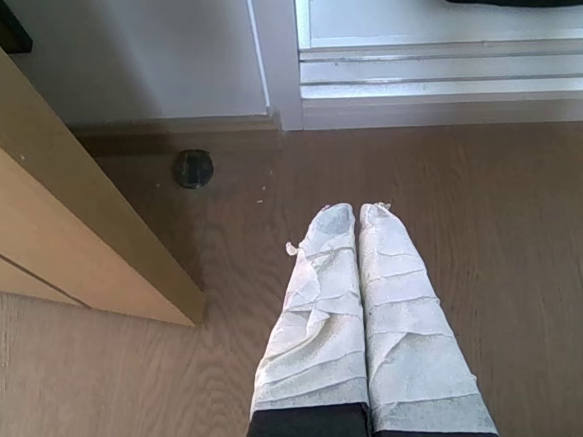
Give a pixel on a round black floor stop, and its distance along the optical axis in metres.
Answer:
(192,168), 0.829 metres

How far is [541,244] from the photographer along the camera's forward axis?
76.4 centimetres

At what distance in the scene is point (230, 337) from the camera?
0.730 meters

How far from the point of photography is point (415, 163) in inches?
32.45

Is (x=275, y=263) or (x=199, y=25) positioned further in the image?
(x=275, y=263)

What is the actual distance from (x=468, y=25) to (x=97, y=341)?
71.5 centimetres

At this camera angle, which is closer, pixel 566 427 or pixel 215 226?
pixel 566 427

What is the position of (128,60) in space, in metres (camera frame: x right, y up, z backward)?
(-0.199, 0.192, -0.671)

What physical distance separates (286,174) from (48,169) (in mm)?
513

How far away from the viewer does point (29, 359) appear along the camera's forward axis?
0.730 metres

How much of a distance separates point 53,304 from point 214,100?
36.3cm

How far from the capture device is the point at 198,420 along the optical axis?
27.06 inches

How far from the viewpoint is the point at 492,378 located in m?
0.694

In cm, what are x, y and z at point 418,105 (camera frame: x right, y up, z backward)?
(18.9, 16.7, -80.9)

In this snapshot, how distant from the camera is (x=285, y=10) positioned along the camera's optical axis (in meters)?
0.624

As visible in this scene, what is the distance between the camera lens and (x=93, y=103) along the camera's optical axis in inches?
29.46

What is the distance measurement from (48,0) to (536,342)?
72.0 centimetres
